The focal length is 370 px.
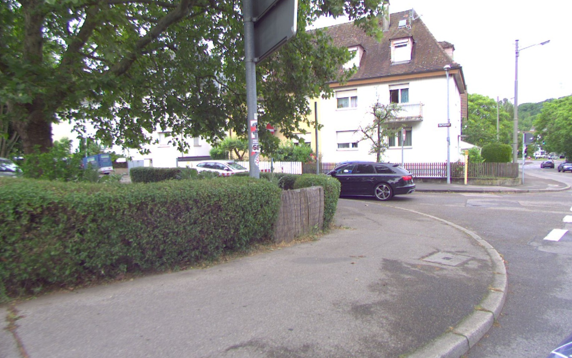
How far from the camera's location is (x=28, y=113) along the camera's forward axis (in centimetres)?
661

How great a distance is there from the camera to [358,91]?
26975mm

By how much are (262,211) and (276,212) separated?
38 cm

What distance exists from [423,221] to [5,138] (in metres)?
11.7

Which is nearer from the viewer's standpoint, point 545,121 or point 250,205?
point 250,205

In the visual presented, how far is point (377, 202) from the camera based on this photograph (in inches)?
489

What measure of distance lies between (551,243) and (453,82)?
745 inches

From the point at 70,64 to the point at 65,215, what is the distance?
12.7ft

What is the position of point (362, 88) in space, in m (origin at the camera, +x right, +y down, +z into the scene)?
(5.42, -6.13, 26.74)

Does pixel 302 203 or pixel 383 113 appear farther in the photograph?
pixel 383 113

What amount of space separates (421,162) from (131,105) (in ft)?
54.3

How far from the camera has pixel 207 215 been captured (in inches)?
182

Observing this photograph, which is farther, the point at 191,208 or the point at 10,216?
the point at 191,208

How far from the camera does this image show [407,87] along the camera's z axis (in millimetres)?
25797

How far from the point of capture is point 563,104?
72.1 m

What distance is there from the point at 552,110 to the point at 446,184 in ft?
220

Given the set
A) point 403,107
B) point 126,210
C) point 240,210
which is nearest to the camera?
point 126,210

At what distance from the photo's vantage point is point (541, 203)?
1381 cm

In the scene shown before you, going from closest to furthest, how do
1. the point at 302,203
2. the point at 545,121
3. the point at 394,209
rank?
the point at 302,203
the point at 394,209
the point at 545,121

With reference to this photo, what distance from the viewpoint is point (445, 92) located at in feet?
80.2

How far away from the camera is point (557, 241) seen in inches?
301

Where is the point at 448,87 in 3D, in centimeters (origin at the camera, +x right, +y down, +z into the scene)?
(1026, -563, 2432)

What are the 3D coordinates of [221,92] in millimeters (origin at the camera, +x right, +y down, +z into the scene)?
(-2023, -2610, 11581)
